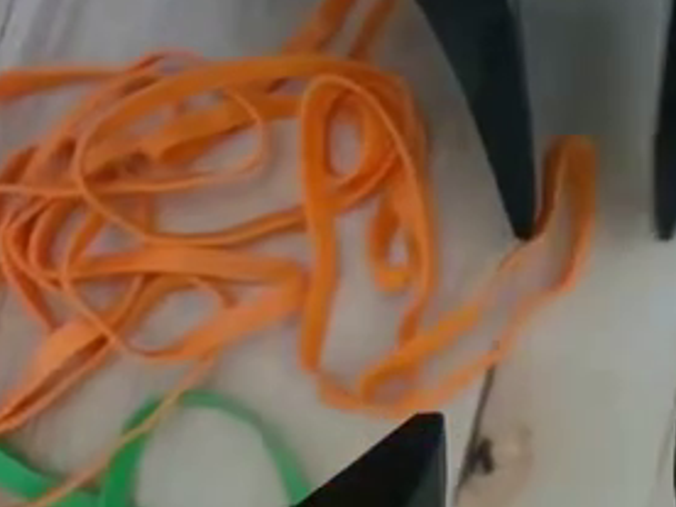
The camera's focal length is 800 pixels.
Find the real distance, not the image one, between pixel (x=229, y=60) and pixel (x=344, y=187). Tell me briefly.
Straight line: 41 millimetres.
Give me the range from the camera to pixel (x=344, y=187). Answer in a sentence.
The depth is 185 millimetres.
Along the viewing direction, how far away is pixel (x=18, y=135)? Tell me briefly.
About 200 millimetres.
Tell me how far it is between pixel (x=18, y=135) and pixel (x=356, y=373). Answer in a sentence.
I get 97 millimetres.
